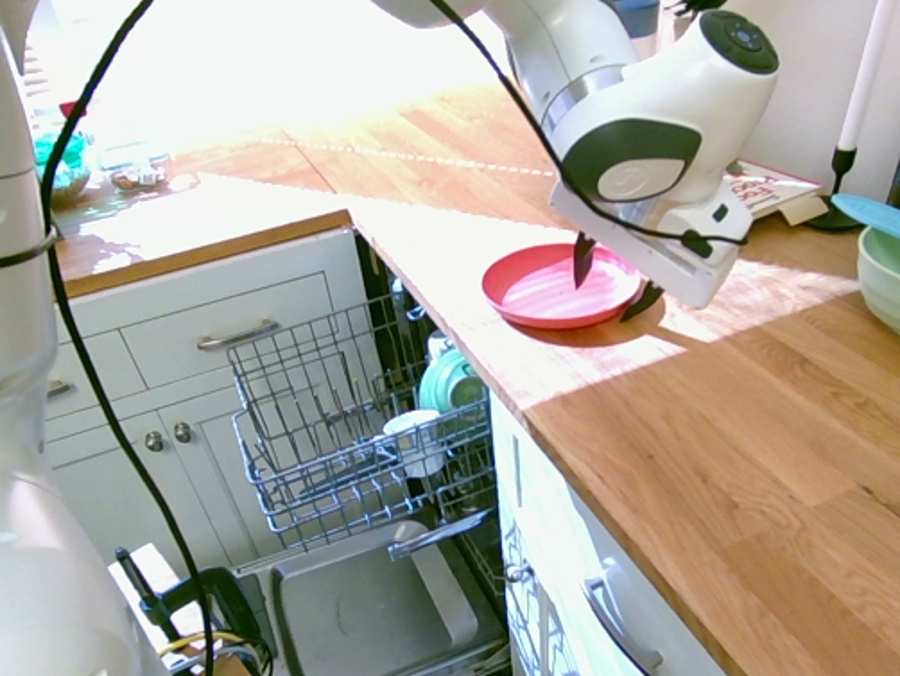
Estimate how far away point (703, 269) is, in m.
0.67
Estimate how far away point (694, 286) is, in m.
0.69
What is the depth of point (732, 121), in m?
0.54
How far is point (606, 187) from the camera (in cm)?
55.2
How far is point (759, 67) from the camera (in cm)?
50.6
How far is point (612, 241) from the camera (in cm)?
72.6
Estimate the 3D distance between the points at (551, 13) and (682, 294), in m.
0.29
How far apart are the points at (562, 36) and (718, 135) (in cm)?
14.4
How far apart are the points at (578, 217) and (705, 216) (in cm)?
14.7
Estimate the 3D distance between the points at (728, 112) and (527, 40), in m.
0.17
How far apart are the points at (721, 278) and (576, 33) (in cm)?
25.8
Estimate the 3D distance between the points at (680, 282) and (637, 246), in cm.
5.6
